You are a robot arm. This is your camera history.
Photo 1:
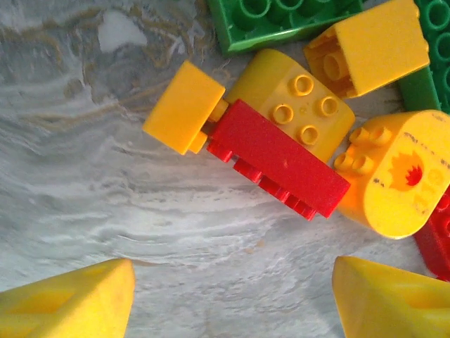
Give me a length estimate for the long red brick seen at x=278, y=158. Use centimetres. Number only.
6.4

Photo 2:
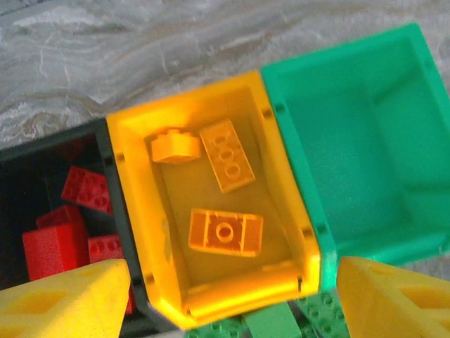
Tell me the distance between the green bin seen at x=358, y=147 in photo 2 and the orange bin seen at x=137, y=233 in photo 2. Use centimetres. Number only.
21.5

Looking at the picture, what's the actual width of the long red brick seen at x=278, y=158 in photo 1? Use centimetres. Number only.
2.6

